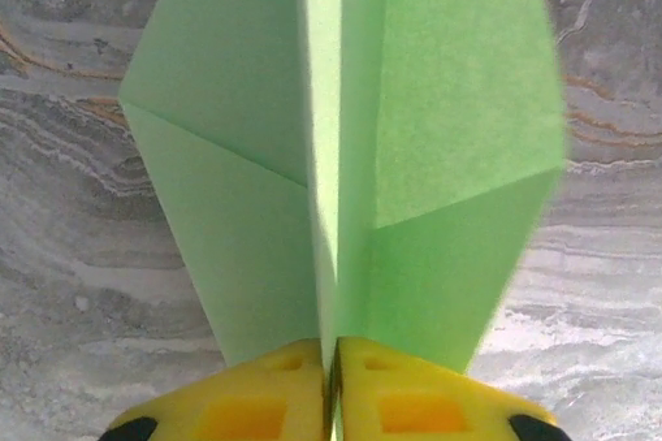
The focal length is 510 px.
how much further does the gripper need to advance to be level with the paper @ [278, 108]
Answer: 26 mm
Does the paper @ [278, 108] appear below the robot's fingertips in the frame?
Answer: no
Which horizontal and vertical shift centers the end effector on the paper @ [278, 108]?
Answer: 10 mm left / 40 mm up
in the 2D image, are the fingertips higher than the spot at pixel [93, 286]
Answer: no
